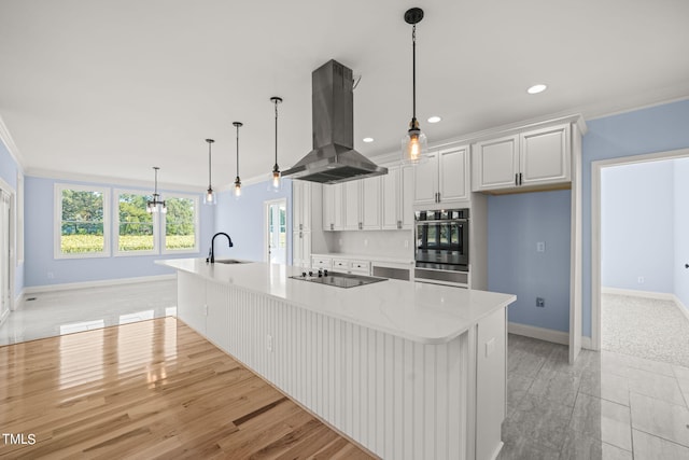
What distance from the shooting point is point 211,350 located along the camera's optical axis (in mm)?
3369

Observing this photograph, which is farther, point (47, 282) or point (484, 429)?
point (47, 282)

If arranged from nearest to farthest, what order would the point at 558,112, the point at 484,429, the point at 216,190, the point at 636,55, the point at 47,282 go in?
the point at 484,429 → the point at 636,55 → the point at 558,112 → the point at 47,282 → the point at 216,190

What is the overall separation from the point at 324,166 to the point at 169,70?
160cm

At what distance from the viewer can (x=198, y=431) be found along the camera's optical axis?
2020mm

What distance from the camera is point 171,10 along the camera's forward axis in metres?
1.89

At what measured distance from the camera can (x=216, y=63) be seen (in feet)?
8.12

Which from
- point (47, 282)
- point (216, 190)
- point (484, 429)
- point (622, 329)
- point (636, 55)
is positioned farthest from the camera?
point (216, 190)

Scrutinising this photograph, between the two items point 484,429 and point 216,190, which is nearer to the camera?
point 484,429

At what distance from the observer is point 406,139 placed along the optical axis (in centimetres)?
201

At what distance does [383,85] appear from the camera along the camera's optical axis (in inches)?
110

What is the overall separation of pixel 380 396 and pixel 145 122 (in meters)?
4.02

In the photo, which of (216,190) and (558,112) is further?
(216,190)

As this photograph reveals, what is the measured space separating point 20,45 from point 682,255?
27.8ft

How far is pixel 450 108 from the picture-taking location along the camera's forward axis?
10.8 feet

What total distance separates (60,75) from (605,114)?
5.29m

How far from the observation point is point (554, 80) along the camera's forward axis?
105 inches

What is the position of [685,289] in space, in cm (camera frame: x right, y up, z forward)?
(517, -90, 461)

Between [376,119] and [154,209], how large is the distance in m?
4.65

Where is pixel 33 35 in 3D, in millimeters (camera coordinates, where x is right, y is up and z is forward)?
(-2151, 1349, 2104)

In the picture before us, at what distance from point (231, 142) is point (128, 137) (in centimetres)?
139

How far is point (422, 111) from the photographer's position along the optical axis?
133 inches

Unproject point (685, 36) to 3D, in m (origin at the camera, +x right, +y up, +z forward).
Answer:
(2.36, 1.34, 2.10)
